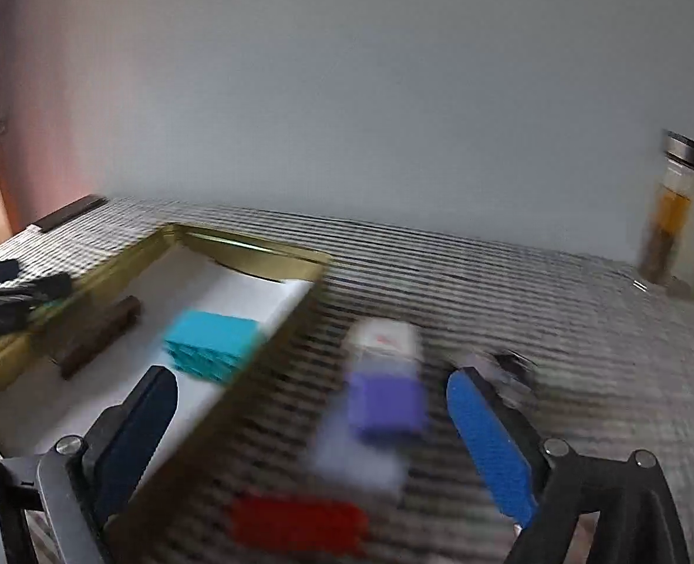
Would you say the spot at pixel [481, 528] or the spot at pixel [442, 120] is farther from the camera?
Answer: the spot at pixel [442, 120]
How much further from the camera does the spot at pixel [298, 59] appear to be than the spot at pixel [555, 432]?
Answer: 8.2 inches
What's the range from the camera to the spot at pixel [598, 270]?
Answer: 16.2 inches
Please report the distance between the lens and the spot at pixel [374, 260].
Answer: 16.0 inches
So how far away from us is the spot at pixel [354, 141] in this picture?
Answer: 18.2 inches
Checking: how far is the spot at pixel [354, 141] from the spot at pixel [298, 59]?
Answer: 5.5 inches
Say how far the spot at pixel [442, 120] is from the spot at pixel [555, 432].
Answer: 14.8 inches
